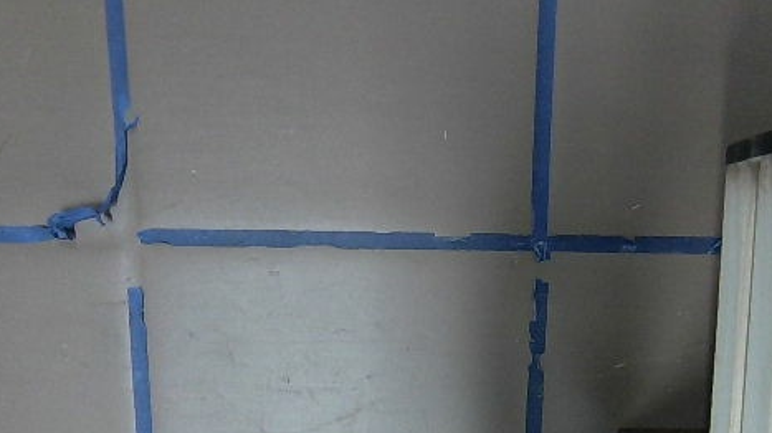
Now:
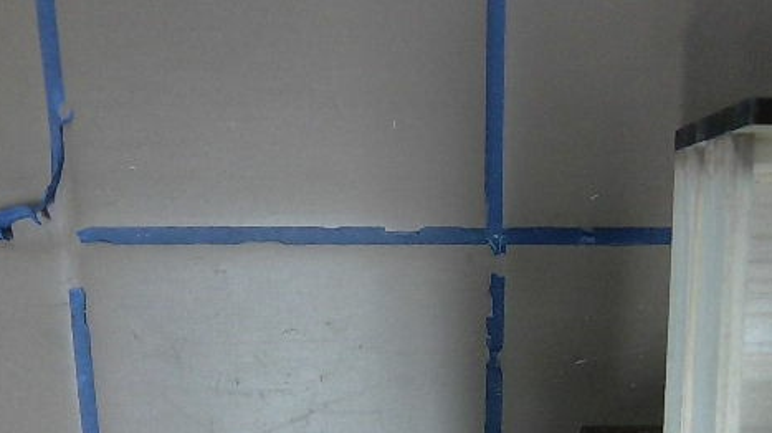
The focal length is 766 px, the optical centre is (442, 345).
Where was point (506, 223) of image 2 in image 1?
[551, 231]
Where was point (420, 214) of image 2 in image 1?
[469, 221]
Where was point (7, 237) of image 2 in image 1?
[70, 236]
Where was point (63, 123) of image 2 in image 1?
[128, 128]
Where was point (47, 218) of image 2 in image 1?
[109, 220]
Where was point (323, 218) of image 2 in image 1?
[375, 224]
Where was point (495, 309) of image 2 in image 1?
[538, 314]
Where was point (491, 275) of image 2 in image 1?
[536, 280]
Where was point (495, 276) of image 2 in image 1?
[539, 282]
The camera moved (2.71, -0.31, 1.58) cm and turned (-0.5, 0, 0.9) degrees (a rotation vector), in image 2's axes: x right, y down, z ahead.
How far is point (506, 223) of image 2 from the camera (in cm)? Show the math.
In image 1: (551, 231)
Lens distortion: small
Corrected for the turn = (551, 231) rotated by (0.5, 0, -0.9) degrees = (549, 222)
Shift in x = 549 − 506 = 43 px
Pixels from centre = 549 − 442 = 107 px
Depth = (focal length × move right − pixels from centre × move ahead) / shift = (766 × 2.71 − 107 × 1.58) / 43 = (2075.86 − 169.06) / 43 = 1906.8 / 43 = 44.3 cm
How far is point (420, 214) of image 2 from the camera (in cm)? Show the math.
In image 1: (469, 221)
Lens distortion: small
Corrected for the turn = (469, 221) rotated by (0.5, 0, -0.9) degrees = (467, 214)
Shift in x = 467 − 420 = 47 px
Pixels from centre = 467 − 442 = 25 px
Depth = (focal length × move right − pixels from centre × move ahead) / shift = (766 × 2.71 − 25 × 1.58) / 47 = (2075.86 − 39.5) / 47 = 2036.36 / 47 = 43.3 cm
